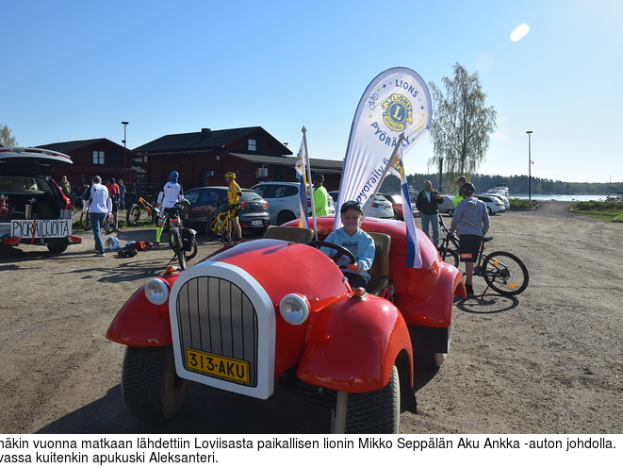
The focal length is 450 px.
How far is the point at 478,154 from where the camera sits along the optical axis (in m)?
44.4

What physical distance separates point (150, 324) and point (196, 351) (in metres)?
0.46

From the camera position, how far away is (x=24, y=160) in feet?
29.5

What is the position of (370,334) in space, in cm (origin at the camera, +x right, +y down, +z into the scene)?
(33, 57, 256)

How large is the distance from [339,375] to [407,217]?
81.2 inches

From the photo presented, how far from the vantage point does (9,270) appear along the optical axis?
26.8 ft

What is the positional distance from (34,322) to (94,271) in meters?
3.12

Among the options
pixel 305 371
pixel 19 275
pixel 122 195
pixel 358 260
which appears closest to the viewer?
pixel 305 371

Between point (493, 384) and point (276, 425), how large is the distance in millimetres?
1934

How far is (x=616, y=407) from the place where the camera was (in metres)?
3.42

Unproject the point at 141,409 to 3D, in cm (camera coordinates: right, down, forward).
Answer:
(-111, 114, 295)

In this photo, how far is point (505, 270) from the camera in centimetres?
703

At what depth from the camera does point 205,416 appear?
3.19 metres

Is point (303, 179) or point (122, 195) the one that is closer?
point (303, 179)

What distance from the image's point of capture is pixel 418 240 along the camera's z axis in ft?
14.1

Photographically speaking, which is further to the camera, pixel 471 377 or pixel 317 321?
pixel 471 377

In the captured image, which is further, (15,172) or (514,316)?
(15,172)

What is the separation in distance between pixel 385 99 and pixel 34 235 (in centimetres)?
758

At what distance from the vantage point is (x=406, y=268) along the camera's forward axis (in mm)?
4308

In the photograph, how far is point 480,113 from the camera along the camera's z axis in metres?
44.0

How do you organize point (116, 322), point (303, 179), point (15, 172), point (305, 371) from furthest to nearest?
1. point (15, 172)
2. point (303, 179)
3. point (116, 322)
4. point (305, 371)

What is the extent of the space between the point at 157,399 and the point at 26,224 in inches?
304

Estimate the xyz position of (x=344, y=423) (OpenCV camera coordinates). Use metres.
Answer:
(0.18, 1.04, 2.49)
